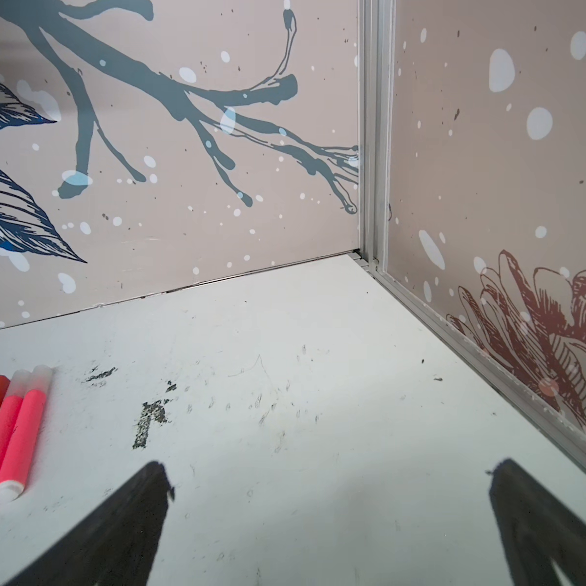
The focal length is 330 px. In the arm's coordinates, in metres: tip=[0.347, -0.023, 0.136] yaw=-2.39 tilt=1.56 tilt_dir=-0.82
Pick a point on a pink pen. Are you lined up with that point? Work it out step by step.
Pink pen: at (15, 467)
Where the gripper would land if it went straight down: below the picture
Offset right in the picture ~ -0.221 m
Offset up in the picture ~ 0.093 m
Picture right, in the arm's axes = (cos(yaw), sin(yaw)) = (cos(-2.39), sin(-2.39)) = (-0.731, -0.683)
Picture up, in the arm's axes = (-sin(yaw), cos(yaw)) = (0.683, -0.731)
Move = offset right * picture right + offset up * picture up = -0.221 * (-0.731, -0.683) + 0.093 * (0.683, -0.731) = (0.225, 0.083) m
Goal = tip + move = (0.347, -0.023) + (0.225, 0.083) = (0.572, 0.060) m
Length of the move = sqrt(0.225**2 + 0.083**2) = 0.240 m
Lined up (within 0.02 m)? 0.240 >= 0.02, so no
